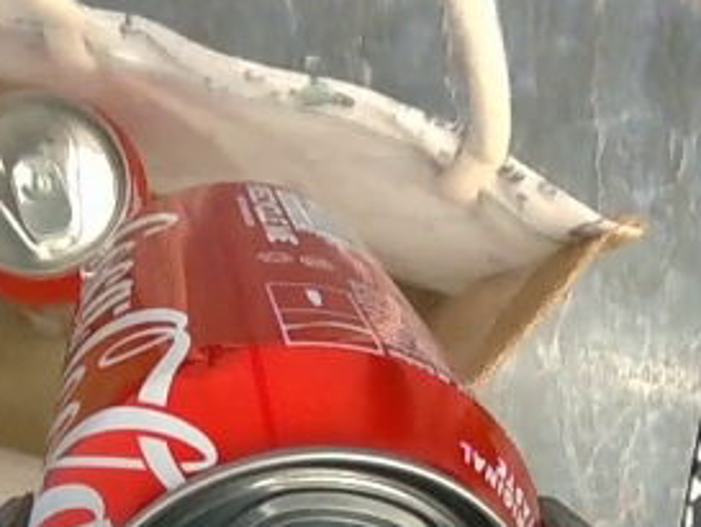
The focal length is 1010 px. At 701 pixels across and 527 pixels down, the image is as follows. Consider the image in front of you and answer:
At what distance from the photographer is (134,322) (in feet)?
0.433

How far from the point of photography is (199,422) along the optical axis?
0.104 meters

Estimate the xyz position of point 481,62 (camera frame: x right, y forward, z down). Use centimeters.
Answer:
(3.0, 24.0, -4.6)

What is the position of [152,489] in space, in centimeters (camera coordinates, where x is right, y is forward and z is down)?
(-2.0, 10.1, 2.3)

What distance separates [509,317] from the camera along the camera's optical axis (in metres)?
0.293

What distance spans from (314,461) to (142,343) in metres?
0.034

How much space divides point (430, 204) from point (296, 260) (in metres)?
0.168

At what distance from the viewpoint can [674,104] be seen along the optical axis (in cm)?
46.9

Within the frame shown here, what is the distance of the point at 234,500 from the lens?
0.325 feet

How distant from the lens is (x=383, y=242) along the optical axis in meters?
0.351

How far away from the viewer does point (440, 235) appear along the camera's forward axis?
0.330 m

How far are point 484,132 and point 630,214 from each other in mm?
213

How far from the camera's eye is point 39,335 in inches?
15.47

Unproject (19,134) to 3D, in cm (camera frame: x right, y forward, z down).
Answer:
(-9.6, 29.2, -3.7)

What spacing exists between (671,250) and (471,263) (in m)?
0.152

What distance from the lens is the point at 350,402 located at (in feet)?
0.349

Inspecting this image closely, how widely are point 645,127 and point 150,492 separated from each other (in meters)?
0.402

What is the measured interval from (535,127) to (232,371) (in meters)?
0.363
